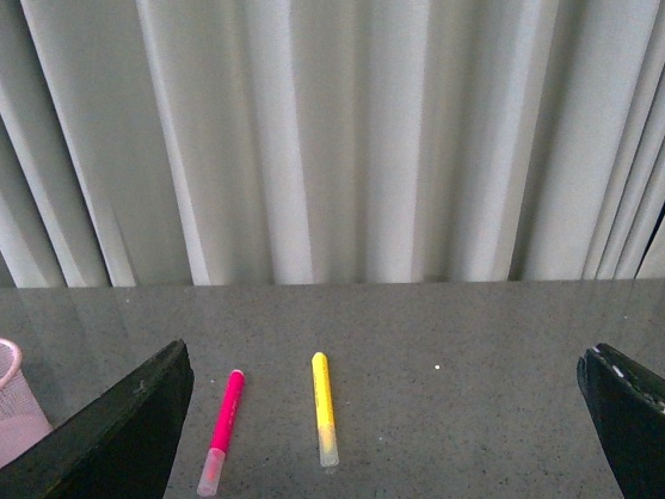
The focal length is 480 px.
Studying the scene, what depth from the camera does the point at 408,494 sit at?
1.244 ft

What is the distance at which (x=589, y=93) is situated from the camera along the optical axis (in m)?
0.523

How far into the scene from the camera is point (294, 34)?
492 mm

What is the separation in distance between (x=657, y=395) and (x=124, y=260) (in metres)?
0.671

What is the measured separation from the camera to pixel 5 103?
51.9 cm

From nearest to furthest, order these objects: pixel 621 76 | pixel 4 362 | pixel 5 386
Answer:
pixel 5 386 < pixel 4 362 < pixel 621 76

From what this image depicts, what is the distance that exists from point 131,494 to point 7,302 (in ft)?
2.297

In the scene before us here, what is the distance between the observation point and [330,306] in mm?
619

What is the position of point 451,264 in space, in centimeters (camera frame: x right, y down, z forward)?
(17.6, 2.2, 69.9)

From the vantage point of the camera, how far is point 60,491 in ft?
0.205

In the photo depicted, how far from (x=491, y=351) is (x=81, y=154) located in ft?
1.717

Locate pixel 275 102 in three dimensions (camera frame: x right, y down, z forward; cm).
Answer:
(-6.6, -17.0, 54.8)

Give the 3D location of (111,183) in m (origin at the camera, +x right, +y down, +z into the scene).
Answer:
(-0.278, -0.083, 0.601)

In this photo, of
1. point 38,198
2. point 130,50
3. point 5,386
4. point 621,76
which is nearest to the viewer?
point 5,386

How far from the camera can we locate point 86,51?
0.524 meters

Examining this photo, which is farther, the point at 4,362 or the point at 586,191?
the point at 586,191

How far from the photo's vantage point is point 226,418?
0.439 meters

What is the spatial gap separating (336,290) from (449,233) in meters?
0.184

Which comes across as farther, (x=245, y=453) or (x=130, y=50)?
(x=130, y=50)

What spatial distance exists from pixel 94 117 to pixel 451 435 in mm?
519

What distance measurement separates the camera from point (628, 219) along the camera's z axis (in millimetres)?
602

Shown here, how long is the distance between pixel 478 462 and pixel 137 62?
0.559m

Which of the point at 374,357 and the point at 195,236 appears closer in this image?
the point at 374,357
